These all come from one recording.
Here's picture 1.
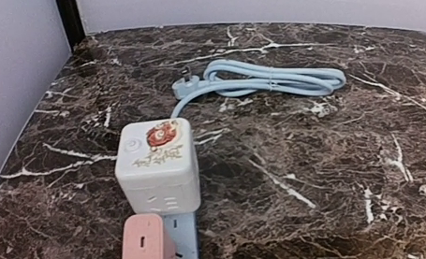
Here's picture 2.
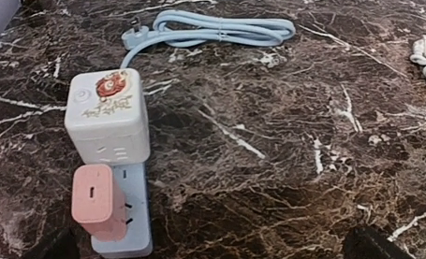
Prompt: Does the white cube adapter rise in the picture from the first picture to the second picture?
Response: yes

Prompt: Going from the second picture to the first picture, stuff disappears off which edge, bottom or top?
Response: bottom

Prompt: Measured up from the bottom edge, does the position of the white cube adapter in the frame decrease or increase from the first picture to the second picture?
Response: increase

